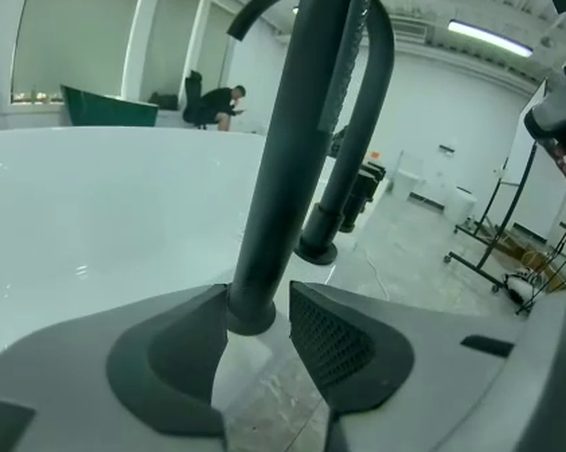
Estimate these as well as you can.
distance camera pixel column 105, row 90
~1.80 m

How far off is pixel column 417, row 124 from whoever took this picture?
~3.24 m

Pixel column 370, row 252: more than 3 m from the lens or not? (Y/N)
N

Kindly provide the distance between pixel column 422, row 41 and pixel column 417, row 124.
~1.49 m

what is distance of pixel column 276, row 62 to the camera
~3.80 m

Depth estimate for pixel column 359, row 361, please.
~0.08 m

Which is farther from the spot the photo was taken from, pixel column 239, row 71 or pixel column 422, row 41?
pixel column 239, row 71

